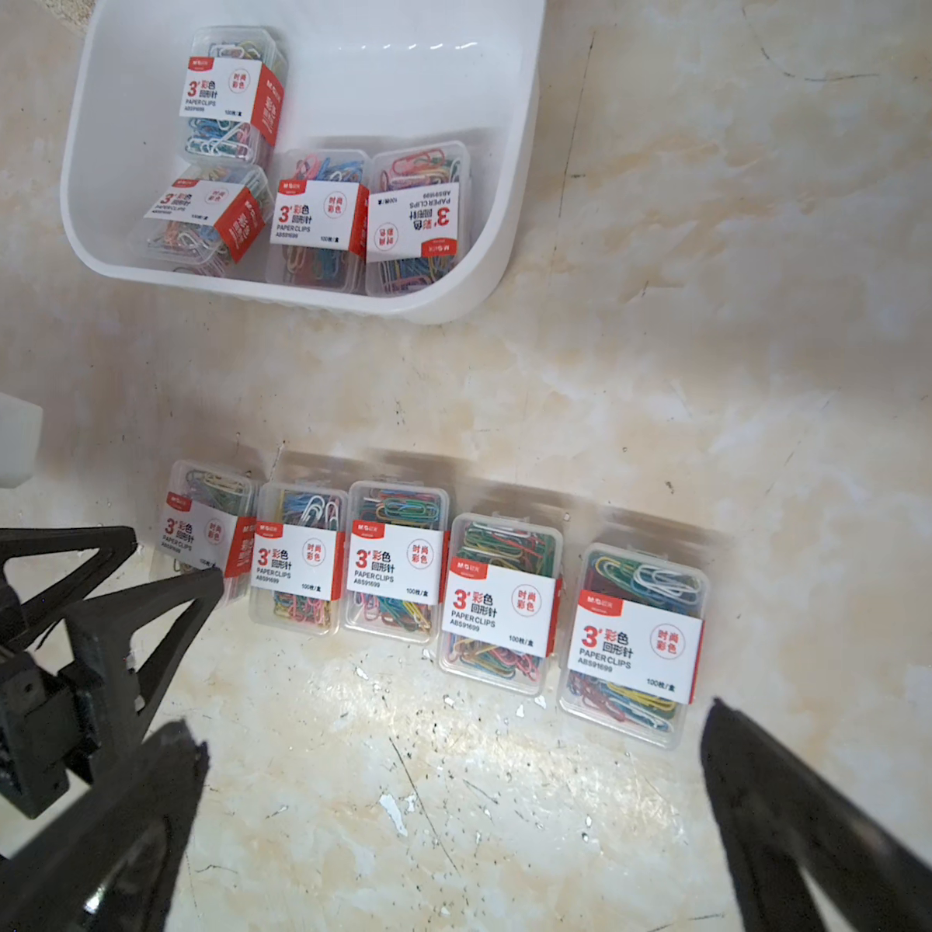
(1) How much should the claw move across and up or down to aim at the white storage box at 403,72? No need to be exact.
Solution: Left 3 centimetres; up 14 centimetres.
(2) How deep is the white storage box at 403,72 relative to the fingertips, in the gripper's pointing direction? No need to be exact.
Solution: 29 centimetres.
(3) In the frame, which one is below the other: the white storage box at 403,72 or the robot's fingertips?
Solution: The robot's fingertips.
